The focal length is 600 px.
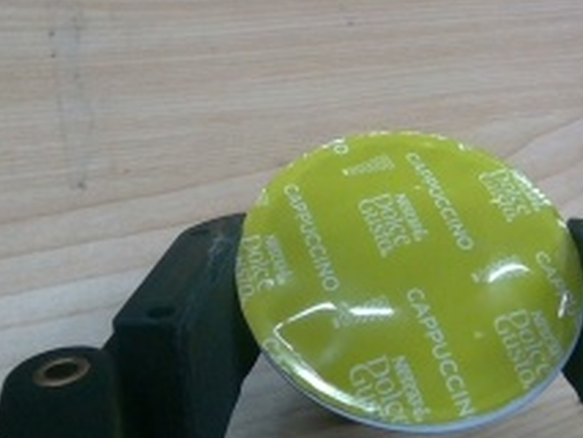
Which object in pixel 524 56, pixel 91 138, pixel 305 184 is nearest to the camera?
pixel 305 184

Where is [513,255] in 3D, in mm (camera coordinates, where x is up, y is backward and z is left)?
(-6, -89, -35)

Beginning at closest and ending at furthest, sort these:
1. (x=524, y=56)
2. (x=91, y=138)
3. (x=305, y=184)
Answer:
1. (x=305, y=184)
2. (x=91, y=138)
3. (x=524, y=56)

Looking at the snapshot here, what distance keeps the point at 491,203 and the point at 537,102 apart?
0.113 metres

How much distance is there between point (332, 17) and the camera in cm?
21.1

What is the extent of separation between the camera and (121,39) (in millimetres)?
200

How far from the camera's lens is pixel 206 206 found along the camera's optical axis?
163 mm

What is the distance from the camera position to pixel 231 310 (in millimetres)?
90

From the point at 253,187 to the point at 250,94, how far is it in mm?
36

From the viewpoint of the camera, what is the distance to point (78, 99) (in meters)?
0.184

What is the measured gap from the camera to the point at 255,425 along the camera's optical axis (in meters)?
0.131

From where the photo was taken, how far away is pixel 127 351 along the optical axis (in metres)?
0.072

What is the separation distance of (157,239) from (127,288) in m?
0.015

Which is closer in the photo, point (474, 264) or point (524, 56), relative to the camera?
point (474, 264)

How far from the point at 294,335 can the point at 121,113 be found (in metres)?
0.117

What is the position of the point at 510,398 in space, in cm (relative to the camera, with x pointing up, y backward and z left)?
(-2.4, -7.7, -3.0)

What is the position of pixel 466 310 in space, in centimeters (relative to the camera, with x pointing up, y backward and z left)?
(-1.3, -8.4, -2.6)

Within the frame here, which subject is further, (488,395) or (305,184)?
(305,184)

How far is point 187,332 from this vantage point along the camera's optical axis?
7.1 centimetres

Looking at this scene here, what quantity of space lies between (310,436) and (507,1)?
18.0 cm

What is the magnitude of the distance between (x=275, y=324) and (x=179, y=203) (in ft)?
0.272

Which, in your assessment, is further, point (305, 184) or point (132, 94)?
point (132, 94)

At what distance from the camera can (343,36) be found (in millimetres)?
206
